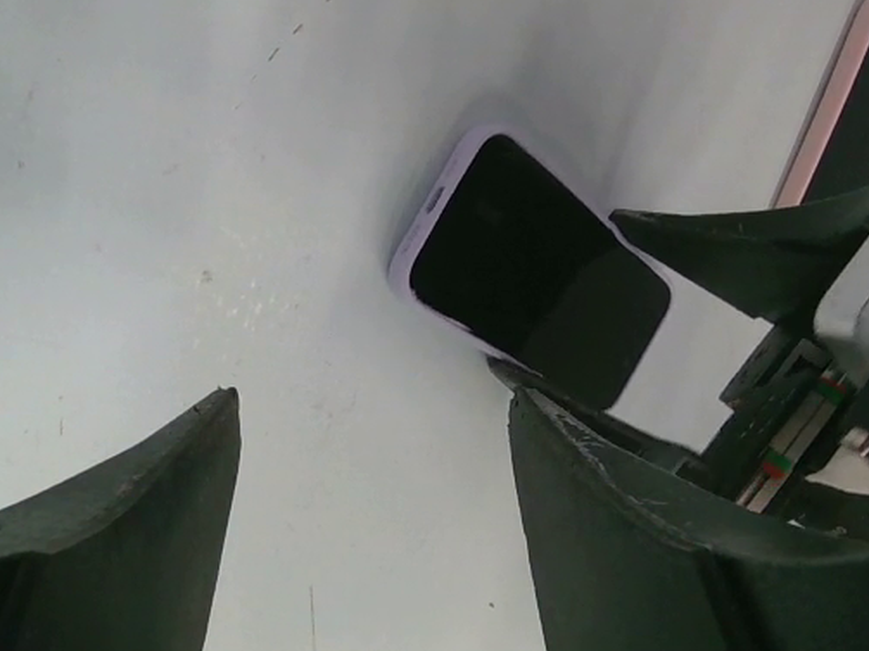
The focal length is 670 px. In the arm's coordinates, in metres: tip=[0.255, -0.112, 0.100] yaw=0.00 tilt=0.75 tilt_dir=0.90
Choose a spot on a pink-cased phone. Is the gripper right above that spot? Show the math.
Pink-cased phone: at (866, 23)
Going straight down, the gripper lands at: (239, 297)
Gap right in the image: about 0.344 m
Gap up in the image: about 0.099 m
Image right, in the arm's axes = (cos(yaw), sin(yaw)) = (cos(0.00), sin(0.00)) = (1.000, 0.000)
Image up, in the arm's axes = (-sin(yaw), cos(yaw)) = (0.000, 1.000)
Move = gap right * image right + gap up * image up = 0.344 * (1.000, 0.000) + 0.099 * (0.000, 1.000) = (0.344, 0.099) m
Target = tip + move = (0.255, -0.112) + (0.344, 0.099) = (0.599, -0.013) m
Distance to move = sqrt(0.344^2 + 0.099^2) = 0.358 m
Lined up (within 0.02 m)? 0.358 >= 0.02, so no
